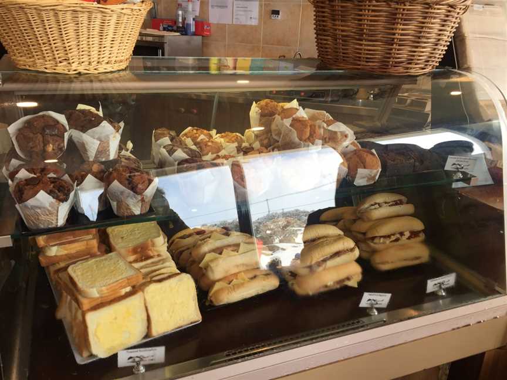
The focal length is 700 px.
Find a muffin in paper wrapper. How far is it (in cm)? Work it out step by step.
Pixel: (44, 208)
Edge pixels: (17, 210), (71, 206)
Span in the image = sqrt((71 - 17)^2 + (210 - 206)^2) = 54 px
Real span ≈ 8.1 cm
Depth = focal length * real span / span in the image = 700 * 8.1 / 54 = 105.0 cm
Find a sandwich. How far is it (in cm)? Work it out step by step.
Pixel: (322, 251)
Edge pixels: (281, 270), (349, 238)
Span in the image = sqrt((349 - 281)^2 + (270 - 238)^2) = 75 px
Real span ≈ 15.0 cm
Depth = focal length * real span / span in the image = 700 * 15.0 / 75 = 140.0 cm
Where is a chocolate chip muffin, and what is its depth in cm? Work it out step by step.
Pixel: (43, 185)
Edge pixels: (13, 190), (72, 187)
Span in the image = sqrt((72 - 13)^2 + (190 - 187)^2) = 59 px
Real span ≈ 8.8 cm
Depth = focal length * real span / span in the image = 700 * 8.8 / 59 = 104.4 cm
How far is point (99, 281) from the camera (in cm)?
116.5
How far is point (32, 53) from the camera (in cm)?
104.8
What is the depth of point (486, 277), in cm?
143.8
